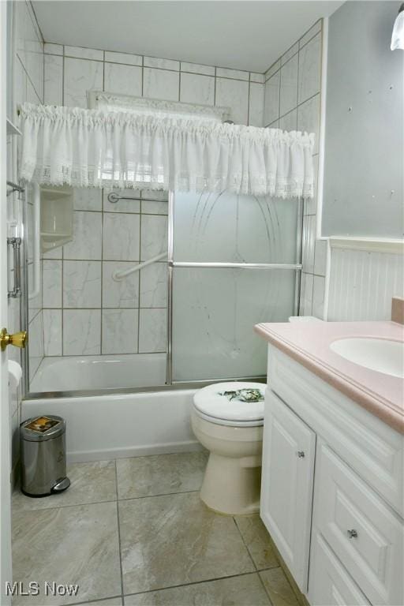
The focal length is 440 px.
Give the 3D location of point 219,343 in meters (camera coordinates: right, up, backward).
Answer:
(0.10, -0.23, -2.45)

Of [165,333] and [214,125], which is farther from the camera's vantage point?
[165,333]

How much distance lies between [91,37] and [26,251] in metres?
1.44

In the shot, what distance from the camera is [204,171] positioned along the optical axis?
7.40ft

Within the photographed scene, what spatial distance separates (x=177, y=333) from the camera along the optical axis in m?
2.38

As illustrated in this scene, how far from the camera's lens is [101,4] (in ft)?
7.57

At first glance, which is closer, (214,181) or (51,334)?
(214,181)

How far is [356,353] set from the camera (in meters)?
1.49

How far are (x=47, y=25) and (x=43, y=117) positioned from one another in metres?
0.89

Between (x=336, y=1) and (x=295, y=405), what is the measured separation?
2.02 m

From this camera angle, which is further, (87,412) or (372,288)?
(87,412)

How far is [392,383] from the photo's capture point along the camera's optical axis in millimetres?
1000

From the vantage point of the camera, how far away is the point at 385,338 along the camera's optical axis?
1.48 meters

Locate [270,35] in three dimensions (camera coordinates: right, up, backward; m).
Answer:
(0.40, 1.57, -2.58)

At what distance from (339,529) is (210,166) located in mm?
1723

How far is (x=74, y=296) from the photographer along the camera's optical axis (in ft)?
9.82

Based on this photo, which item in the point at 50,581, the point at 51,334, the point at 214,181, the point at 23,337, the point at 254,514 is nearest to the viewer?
the point at 23,337

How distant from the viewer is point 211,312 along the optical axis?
241 centimetres

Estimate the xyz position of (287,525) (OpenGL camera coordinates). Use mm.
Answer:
(272, -707, -1402)

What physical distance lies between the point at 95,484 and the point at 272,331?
1.21 metres

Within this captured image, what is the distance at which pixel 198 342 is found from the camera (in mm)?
2416

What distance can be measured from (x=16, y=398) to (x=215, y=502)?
1.05 meters

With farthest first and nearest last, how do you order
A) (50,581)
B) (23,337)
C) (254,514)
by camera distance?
(254,514) > (50,581) > (23,337)
